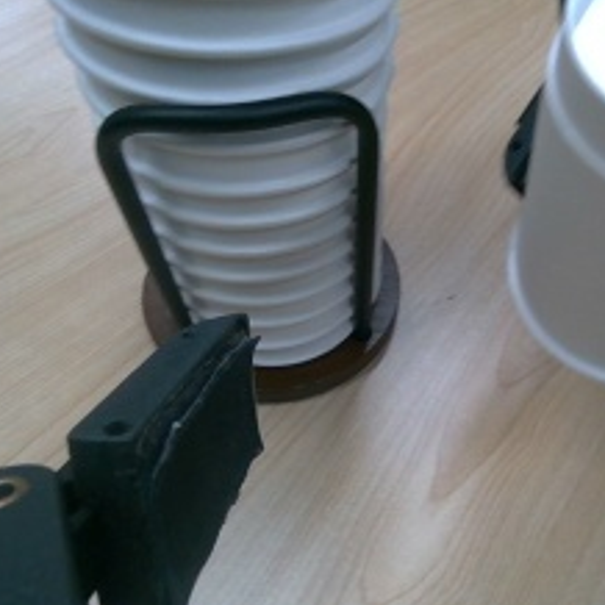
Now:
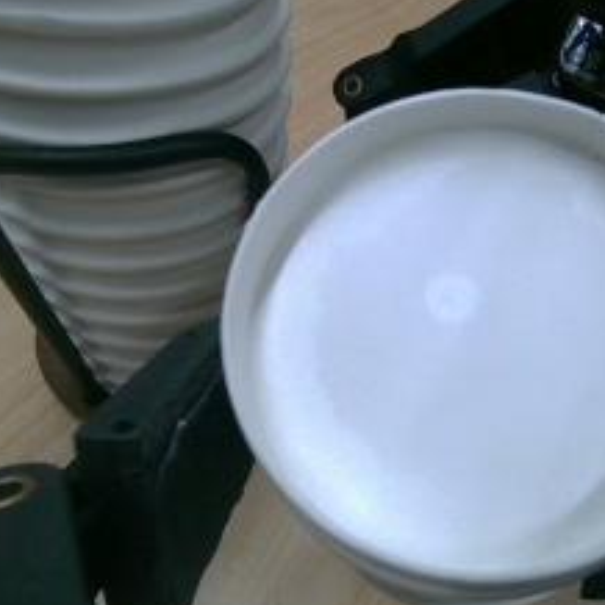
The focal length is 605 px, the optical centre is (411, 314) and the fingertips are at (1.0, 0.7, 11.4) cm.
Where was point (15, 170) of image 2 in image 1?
[157, 129]
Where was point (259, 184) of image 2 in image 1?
[368, 144]
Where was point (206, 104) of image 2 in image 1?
[327, 65]
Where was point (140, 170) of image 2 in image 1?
[265, 129]
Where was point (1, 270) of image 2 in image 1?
[132, 227]
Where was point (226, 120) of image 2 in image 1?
[343, 82]
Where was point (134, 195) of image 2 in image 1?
[257, 154]
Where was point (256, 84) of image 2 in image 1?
[369, 49]
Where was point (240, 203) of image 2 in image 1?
[346, 165]
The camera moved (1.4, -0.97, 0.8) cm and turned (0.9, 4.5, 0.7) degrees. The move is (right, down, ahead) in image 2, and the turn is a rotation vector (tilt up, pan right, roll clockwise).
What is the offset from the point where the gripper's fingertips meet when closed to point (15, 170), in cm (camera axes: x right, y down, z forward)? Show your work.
In image 1: (157, 129)
Lens distortion: small
Without the rotation = (157, 129) rotated by (-0.9, -4.5, -0.7) degrees = (98, 136)
Shift in x = 98 - 15 = 83 px
Pixels from centre = 98 - 411 = -313 px
Depth = (focal length * move right - pixels from centre * move ahead) / shift = (605 * 1.4 - (-313) * 0.8) / 83 = (847 - (-250.4)) / 83 = 1097.4 / 83 = 13.2 cm
Right of the camera = (x - centre x) * depth / focal length = (15 - 411) * 13.2 / 605 = -8.6 cm
Down from the camera = (y - centre y) * depth / focal length = (170 - 314) * 13.2 / 605 = -3.1 cm
Offset = (right, down, depth) - fingertips = (-8.6, -3.1, 13.2) - (1.0, 0.7, 11.4) = (-9.6, -3.8, 1.8) cm
Between the fingers? no
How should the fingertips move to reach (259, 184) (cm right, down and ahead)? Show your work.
In image 1: (368, 144)
Lens distortion: small
Without the rotation = (368, 144) rotated by (-0.9, -4.5, -0.7) degrees = (318, 154)
Shift in x = 318 - 259 = 59 px
Pixels from centre = 318 - 411 = -93 px
Depth = (focal length * move right - pixels from centre * move ahead) / shift = (605 * 1.4 - (-93) * 0.8) / 59 = (847 - (-74.4)) / 59 = 921.4 / 59 = 15.6 cm
Right of the camera = (x - centre x) * depth / focal length = (259 - 411) * 15.6 / 605 = -3.9 cm
Down from the camera = (y - centre y) * depth / focal length = (184 - 314) * 15.6 / 605 = -3.4 cm
Offset = (right, down, depth) - fingertips = (-3.9, -3.4, 15.6) - (1.0, 0.7, 11.4) = (-4.9, -4.1, 4.2) cm
Between the fingers? no
